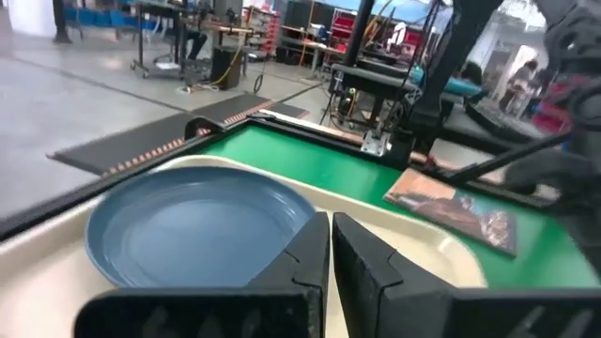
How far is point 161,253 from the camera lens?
1.044ft

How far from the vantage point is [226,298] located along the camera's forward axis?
34mm

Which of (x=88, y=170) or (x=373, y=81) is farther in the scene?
(x=88, y=170)

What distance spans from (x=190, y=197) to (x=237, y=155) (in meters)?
0.179

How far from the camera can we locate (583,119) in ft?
0.955

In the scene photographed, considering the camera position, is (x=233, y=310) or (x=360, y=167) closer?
(x=233, y=310)

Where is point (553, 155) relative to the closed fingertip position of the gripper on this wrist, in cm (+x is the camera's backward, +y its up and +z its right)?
(-15.0, 3.3, 20.6)

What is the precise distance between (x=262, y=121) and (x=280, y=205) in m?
0.371

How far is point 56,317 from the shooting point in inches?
9.60

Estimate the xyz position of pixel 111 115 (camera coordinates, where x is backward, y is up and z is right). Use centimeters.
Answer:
(-267.7, 49.5, -170.4)

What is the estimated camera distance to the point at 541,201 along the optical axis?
0.632 meters

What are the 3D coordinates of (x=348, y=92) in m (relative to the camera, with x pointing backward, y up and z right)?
(-1.145, 0.298, 0.172)

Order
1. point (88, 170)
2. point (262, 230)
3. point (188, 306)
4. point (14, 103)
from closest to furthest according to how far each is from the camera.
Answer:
point (188, 306), point (262, 230), point (88, 170), point (14, 103)

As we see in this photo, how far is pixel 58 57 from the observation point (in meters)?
3.862

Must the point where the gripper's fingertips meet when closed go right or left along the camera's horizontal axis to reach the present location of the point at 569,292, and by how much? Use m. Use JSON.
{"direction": "right", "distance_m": 0.021}

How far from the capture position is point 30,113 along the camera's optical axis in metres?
2.422

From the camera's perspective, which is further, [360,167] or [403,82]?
[403,82]

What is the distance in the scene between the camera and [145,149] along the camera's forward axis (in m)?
2.270

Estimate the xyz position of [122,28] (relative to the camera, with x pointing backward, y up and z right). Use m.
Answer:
(-4.776, 2.272, -2.869)

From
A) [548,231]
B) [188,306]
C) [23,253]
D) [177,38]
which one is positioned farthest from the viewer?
[177,38]

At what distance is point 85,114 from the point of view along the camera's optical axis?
8.563 feet

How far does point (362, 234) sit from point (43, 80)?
13.616ft

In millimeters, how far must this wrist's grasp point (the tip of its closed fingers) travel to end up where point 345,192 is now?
426

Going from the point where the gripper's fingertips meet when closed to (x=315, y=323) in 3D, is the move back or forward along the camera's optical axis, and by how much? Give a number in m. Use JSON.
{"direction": "back", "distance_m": 0.073}

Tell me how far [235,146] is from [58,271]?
370 mm

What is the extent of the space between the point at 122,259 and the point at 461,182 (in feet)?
2.070

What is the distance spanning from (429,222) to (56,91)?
3.657 meters
